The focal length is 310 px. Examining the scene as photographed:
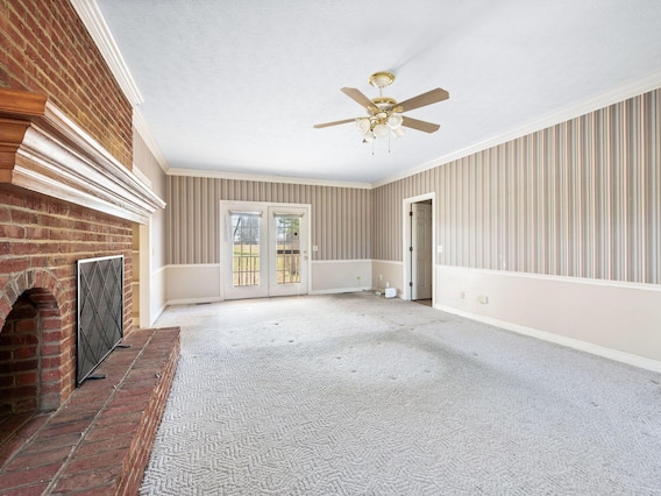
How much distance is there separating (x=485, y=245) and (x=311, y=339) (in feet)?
9.34

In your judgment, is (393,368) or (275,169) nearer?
(393,368)

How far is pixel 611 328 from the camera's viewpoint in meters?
3.14

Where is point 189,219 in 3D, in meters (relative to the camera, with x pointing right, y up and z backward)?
(-2.68, 0.54, -5.95)

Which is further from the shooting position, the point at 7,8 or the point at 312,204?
the point at 312,204

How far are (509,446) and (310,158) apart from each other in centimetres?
459

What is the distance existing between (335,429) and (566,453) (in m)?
1.28

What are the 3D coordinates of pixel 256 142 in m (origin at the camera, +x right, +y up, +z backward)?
(-1.05, 1.49, -4.46)

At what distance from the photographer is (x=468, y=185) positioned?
4.84 meters

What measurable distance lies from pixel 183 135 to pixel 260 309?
116 inches

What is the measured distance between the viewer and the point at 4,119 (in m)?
0.90

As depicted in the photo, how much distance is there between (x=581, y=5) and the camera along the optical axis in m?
1.97

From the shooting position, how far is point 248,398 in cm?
233

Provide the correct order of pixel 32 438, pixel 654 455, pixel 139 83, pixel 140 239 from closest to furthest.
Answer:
pixel 32 438, pixel 654 455, pixel 139 83, pixel 140 239

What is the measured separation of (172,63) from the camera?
2549mm

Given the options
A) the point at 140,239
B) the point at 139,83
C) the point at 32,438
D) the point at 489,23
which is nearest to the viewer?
the point at 32,438

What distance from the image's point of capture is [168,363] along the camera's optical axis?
7.65 ft

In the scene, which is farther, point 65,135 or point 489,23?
point 489,23

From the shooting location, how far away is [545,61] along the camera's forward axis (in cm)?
255

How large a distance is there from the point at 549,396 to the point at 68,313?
3.20m

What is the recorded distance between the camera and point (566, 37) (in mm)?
2267

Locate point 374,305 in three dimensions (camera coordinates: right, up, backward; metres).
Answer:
(0.80, -1.05, -5.71)

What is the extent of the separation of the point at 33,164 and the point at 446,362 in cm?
319
